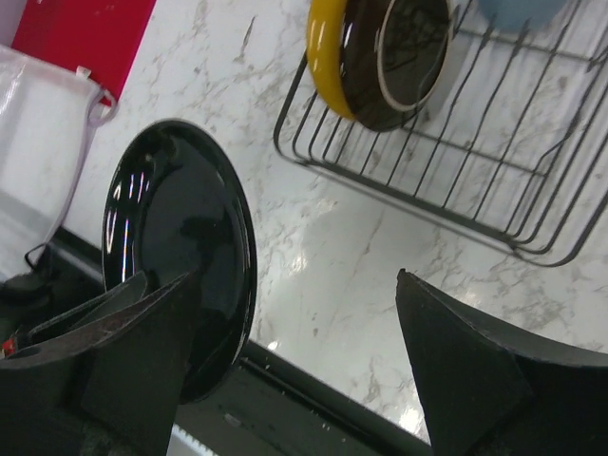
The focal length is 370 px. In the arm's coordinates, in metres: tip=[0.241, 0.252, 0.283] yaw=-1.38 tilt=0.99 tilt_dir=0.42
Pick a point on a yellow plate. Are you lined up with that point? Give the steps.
Yellow plate: at (324, 33)
Going straight down, the gripper lands at: (380, 266)
Error right in the image ≈ -0.023 m
Error up in the image ≈ 0.191 m
Image right, in the arm's axes = (cos(yaw), sin(yaw)) = (cos(-1.38), sin(-1.38)) = (0.190, -0.982)
Image up, in the arm's axes = (-sin(yaw), cos(yaw)) = (0.982, 0.190)
Move = error right × image right + error up × image up = -0.023 × (0.190, -0.982) + 0.191 × (0.982, 0.190) = (0.183, 0.059) m
New position = tip + move = (0.241, 0.252) + (0.183, 0.059) = (0.424, 0.311) m
Distance to move = √(0.183² + 0.059²) = 0.192 m
Lined up (within 0.02 m)? 0.192 ≥ 0.02, so no
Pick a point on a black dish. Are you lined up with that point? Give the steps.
Black dish: at (176, 218)
Going straight down, the gripper lands at: (380, 266)
Error right in the image ≈ -0.084 m
Error up in the image ≈ 0.031 m
Image right, in the arm's axes = (cos(yaw), sin(yaw)) = (cos(-1.38), sin(-1.38)) = (0.190, -0.982)
Image up, in the arm's axes = (-sin(yaw), cos(yaw)) = (0.982, 0.190)
Move = error right × image right + error up × image up = -0.084 × (0.190, -0.982) + 0.031 × (0.982, 0.190) = (0.014, 0.088) m
New position = tip + move = (0.241, 0.252) + (0.014, 0.088) = (0.255, 0.340) m
Distance to move = √(0.014² + 0.088²) = 0.089 m
Lined up (within 0.02 m)? 0.089 ≥ 0.02, so no
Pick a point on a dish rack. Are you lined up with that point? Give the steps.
Dish rack: at (505, 168)
Going straight down, the gripper lands at: (380, 266)
Error right in the image ≈ 0.127 m
Error up in the image ≈ 0.097 m
Image right, in the arm's axes = (cos(yaw), sin(yaw)) = (cos(-1.38), sin(-1.38)) = (0.190, -0.982)
Image up, in the arm's axes = (-sin(yaw), cos(yaw)) = (0.982, 0.190)
Move = error right × image right + error up × image up = 0.127 × (0.190, -0.982) + 0.097 × (0.982, 0.190) = (0.119, -0.106) m
New position = tip + move = (0.241, 0.252) + (0.119, -0.106) = (0.360, 0.146) m
Distance to move = √(0.119² + (-0.106)²) = 0.159 m
Lined up (within 0.02 m)? 0.159 ≥ 0.02, so no
